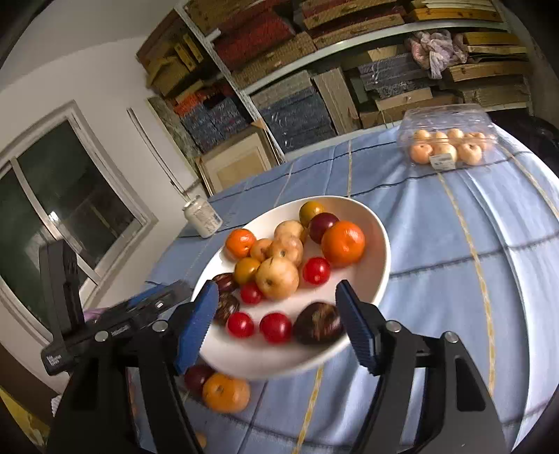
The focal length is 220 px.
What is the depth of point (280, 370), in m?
0.144
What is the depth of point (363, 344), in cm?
7.4
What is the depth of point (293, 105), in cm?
112.2
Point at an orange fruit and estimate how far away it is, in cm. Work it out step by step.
Position in the image: (342, 244)
Edges: (323, 253), (363, 233)
Apparent size = sqrt((363 - 323)^2 + (253 - 233)^2) = 45 px
Actual size ≈ 4.5 cm
Depth = focal length * actual size / apparent size = 220 * 4.5 / 45 = 22.0 cm
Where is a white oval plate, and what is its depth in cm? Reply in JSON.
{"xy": [251, 358], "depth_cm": 18.3}
